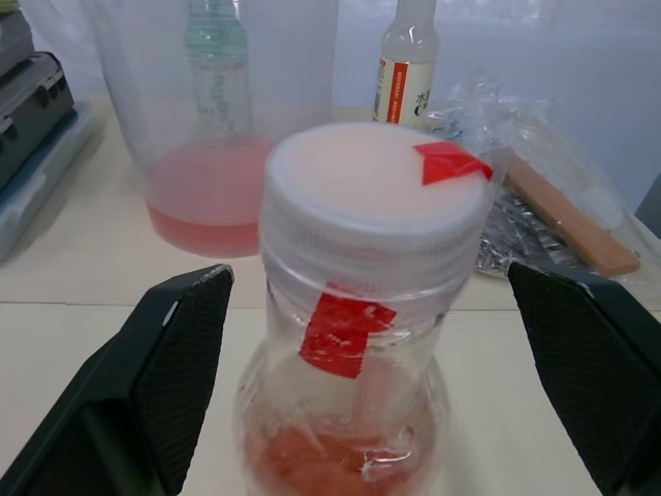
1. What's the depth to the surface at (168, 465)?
I'd say 65 mm.
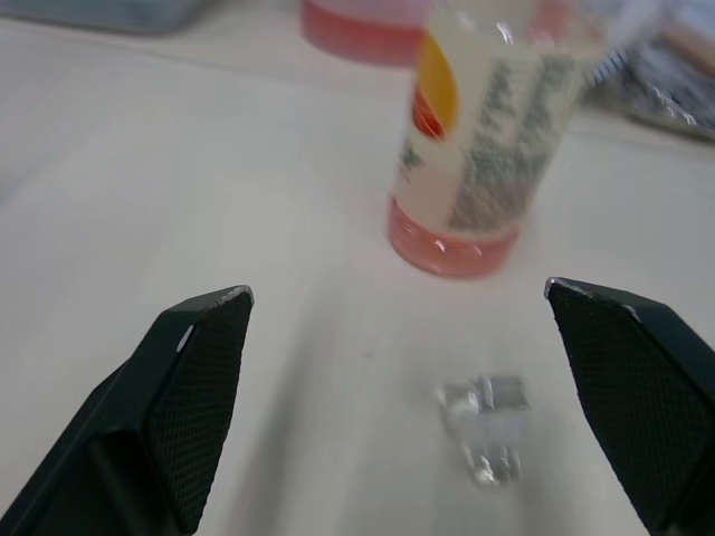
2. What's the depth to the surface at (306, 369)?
I'd say 168 mm.
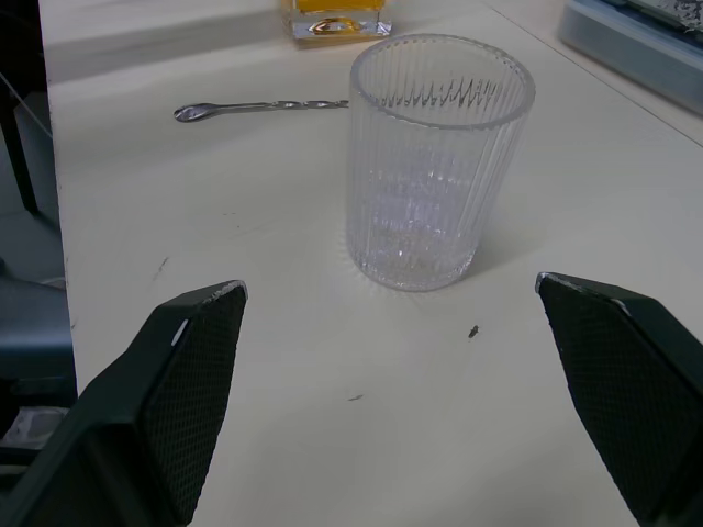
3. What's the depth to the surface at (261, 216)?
I'd say 241 mm.
